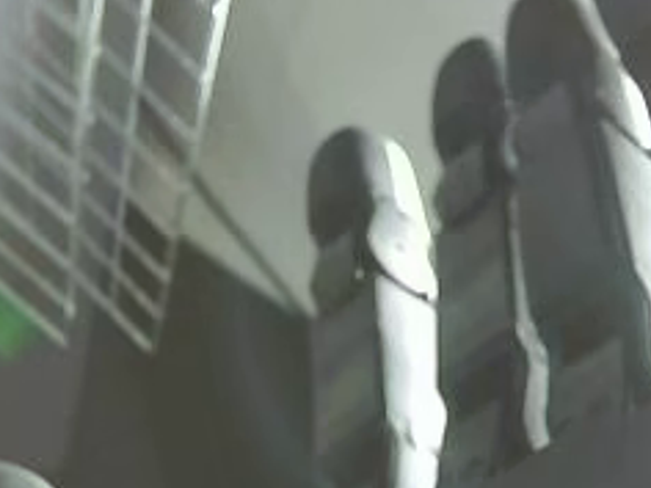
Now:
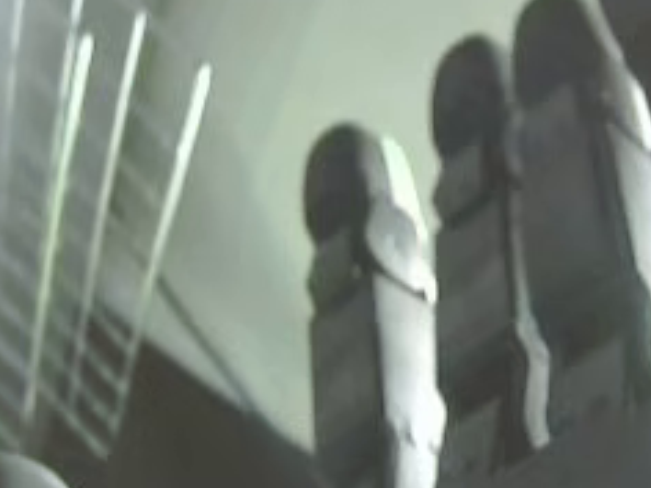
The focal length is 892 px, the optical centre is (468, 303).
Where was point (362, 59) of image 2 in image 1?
out of view
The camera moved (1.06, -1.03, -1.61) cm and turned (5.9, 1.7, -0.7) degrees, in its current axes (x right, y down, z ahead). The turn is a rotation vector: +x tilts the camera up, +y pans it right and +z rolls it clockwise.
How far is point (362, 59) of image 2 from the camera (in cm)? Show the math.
Same point in image 1: out of view, so can't triangulate
Depth by eye ≈ 43.7 cm
